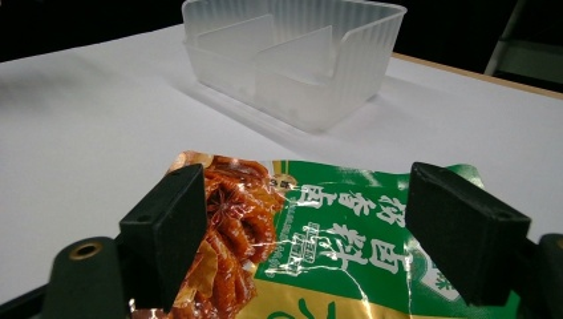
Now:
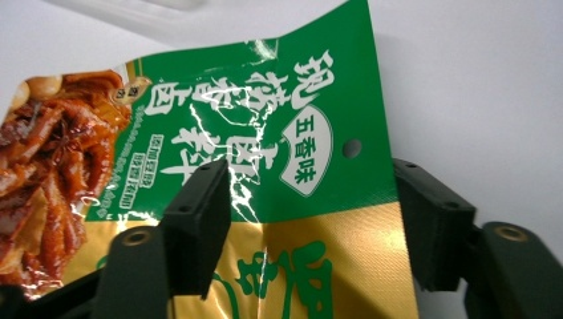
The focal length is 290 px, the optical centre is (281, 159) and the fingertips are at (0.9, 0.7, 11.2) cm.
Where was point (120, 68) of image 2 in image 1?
[266, 163]
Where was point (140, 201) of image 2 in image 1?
[304, 272]
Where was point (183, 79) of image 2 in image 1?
[325, 185]
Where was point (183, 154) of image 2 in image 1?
[339, 244]
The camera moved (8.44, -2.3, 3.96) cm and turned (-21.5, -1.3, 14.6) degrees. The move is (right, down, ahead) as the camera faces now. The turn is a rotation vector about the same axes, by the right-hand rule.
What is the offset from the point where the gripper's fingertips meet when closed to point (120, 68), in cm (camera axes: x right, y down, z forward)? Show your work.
Same point in image 1: (266, 163)
Lens distortion: small
Without the rotation = (266, 163) rotated by (21.5, 1.3, -14.6) degrees = (259, 54)
Parallax in x = 259 - 120 = 139 px
Pixels from centre = 259 - 281 = -22 px
Depth = (focal length * move right - pixels from centre * move ahead) / parallax = (290 * 8.44 - (-22) * 3.96) / 139 = (2447.6 - (-87.12)) / 139 = 2534.72 / 139 = 18.2 cm
Right of the camera ~ -10.2 cm
Down from the camera ~ -5.8 cm
From the fingertips = (right, down, depth) - fingertips = (-10.2, -5.8, 18.2) - (0.9, 0.7, 11.2) = (-11.1, -6.5, 7.0) cm
Would the fingertips close on that exact spot? no
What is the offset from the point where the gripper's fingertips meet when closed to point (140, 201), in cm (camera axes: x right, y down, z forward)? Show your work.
Same point in image 1: (304, 272)
Lens distortion: small
Without the rotation = (304, 272) rotated by (21.5, 1.3, -14.6) degrees = (322, 150)
Parallax in x = 322 - 140 = 182 px
Pixels from centre = 322 - 281 = 41 px
Depth = (focal length * move right - pixels from centre * move ahead) / parallax = (290 * 8.44 - 41 * 3.96) / 182 = (2447.6 - 162.36) / 182 = 2285.24 / 182 = 12.6 cm
Right of the camera = (x - centre x) * depth / focal length = (140 - 281) * 12.6 / 290 = -6.1 cm
Down from the camera = (y - centre y) * depth / focal length = (201 - 159) * 12.6 / 290 = 1.8 cm
From the fingertips = (right, down, depth) - fingertips = (-6.1, 1.8, 12.6) - (0.9, 0.7, 11.2) = (-7.0, 1.1, 1.4) cm
Would the fingertips close on that exact spot? no
